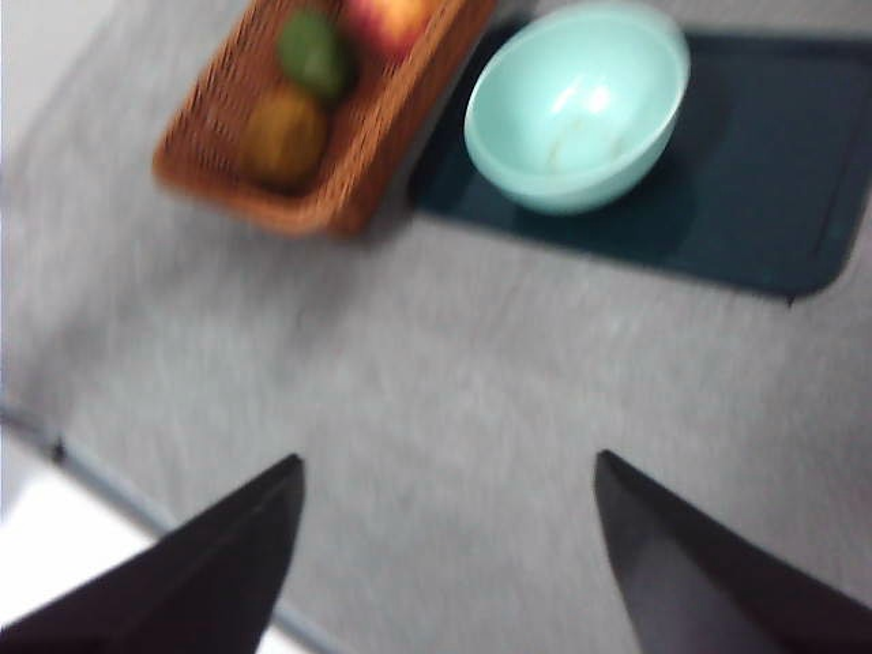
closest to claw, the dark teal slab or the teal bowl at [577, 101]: the dark teal slab
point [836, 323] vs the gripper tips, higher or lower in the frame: higher
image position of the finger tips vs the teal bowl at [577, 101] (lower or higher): lower
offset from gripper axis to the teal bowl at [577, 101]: right: 8.3 cm, up: 6.3 cm
